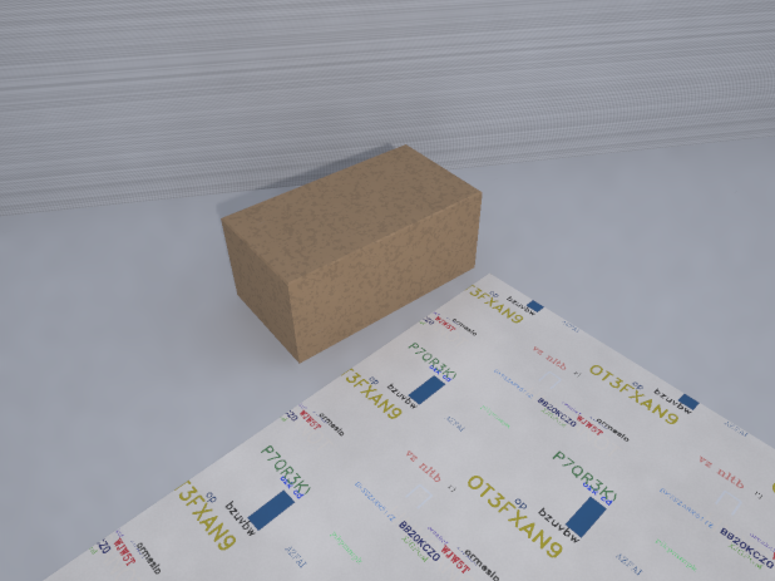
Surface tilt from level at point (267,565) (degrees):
0
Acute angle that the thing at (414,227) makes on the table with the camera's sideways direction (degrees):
38
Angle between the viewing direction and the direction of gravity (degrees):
48
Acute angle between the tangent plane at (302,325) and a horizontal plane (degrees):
90
